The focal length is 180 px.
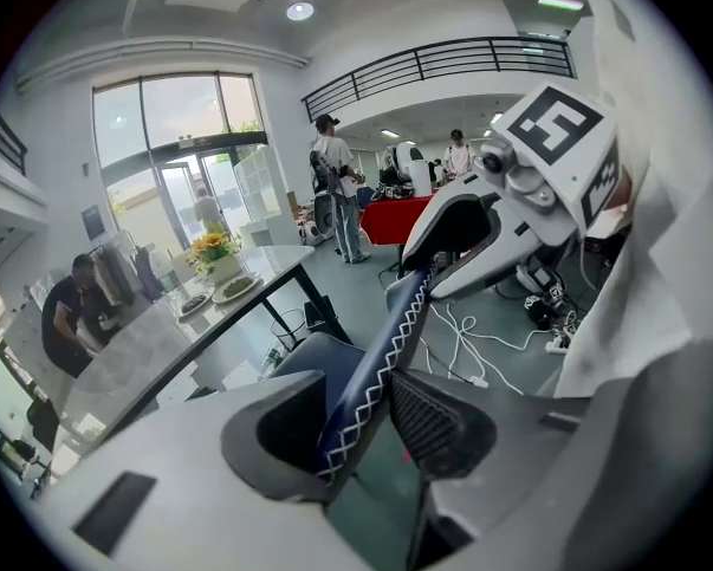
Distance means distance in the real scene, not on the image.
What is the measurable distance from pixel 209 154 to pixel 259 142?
123.4 centimetres

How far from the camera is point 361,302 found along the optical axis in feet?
5.098

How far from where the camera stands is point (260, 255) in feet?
2.317

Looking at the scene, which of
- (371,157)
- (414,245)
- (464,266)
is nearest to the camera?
(464,266)

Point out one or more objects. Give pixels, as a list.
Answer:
- backrest (382, 344)

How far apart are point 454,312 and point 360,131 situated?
5.594m

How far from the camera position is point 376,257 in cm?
227.1

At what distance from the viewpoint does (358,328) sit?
1300 mm

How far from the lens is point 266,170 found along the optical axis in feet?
8.047

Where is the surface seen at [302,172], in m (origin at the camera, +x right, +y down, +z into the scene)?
(-1.438, -2.994, 4.102)

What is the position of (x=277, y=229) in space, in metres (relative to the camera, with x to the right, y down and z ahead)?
(-1.355, -0.948, 2.819)

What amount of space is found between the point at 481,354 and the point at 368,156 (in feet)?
20.988

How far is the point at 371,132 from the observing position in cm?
446.1

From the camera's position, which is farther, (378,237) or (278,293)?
(278,293)

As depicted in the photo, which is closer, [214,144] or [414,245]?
[414,245]

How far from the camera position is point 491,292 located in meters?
1.244

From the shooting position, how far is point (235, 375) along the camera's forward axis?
3.489ft

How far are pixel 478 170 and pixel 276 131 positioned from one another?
515.2 centimetres
